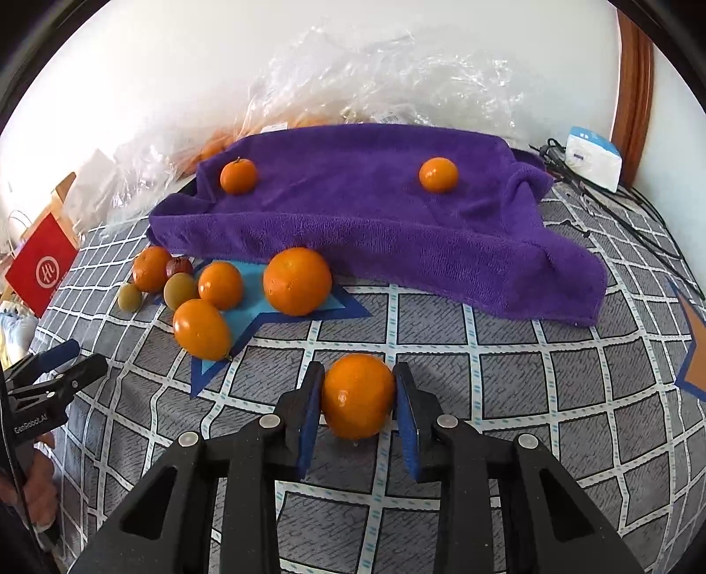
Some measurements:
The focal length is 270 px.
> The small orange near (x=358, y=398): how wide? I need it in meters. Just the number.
0.028
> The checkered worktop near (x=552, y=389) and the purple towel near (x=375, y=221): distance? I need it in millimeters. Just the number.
129
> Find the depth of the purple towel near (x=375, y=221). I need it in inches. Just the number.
5.6
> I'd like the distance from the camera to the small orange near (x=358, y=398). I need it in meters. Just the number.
0.095
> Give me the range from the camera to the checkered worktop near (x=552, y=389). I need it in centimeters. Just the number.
10.6
